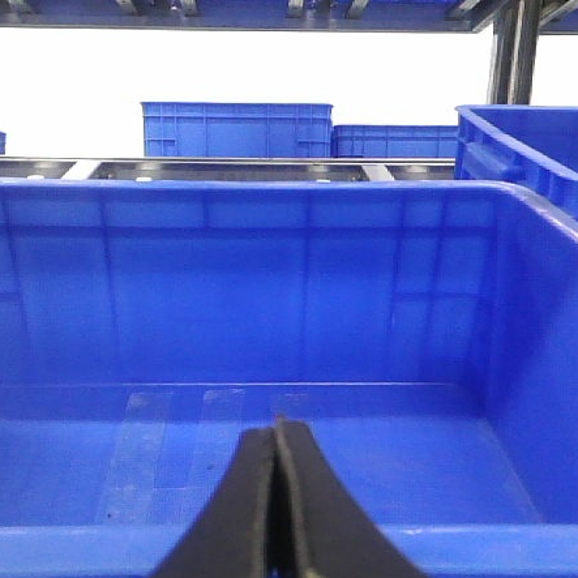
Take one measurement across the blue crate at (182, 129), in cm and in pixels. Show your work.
True size: about 36.7 cm
Edge pixels: (143, 128), (330, 131)
Apparent size = sqrt((330 - 143)^2 + (131 - 128)^2) = 187 px
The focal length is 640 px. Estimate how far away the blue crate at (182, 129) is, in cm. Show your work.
Depth = focal length * true size / apparent size = 640 * 36.7 / 187 = 125.6 cm
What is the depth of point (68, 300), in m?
0.448
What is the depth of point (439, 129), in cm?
145.4
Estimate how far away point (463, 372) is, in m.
0.471
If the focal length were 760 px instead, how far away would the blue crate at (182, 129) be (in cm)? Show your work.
Depth = focal length * true size / apparent size = 760 * 36.7 / 187 = 149.2 cm
